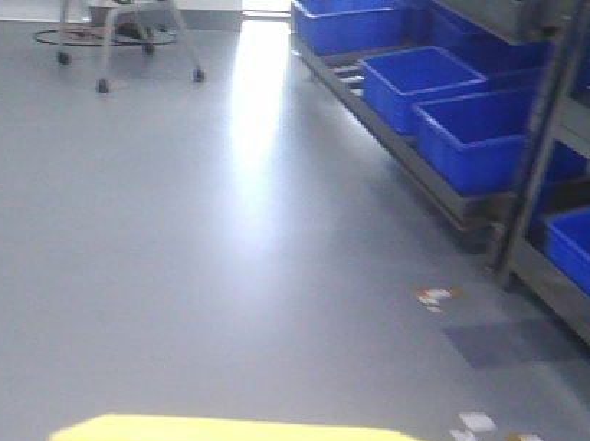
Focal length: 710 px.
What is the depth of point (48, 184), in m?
2.441
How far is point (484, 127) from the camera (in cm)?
232.5
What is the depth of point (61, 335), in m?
1.775
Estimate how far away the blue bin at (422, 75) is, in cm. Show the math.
Actual size ~ 35.7 cm
Edge pixels: (373, 107), (453, 56)
Size in pixels = sqrt((453 - 373)**2 + (107 - 56)**2) = 95 px
Depth = focal length * actual size / size in pixels = 710 * 35.7 / 95 = 266.8 cm
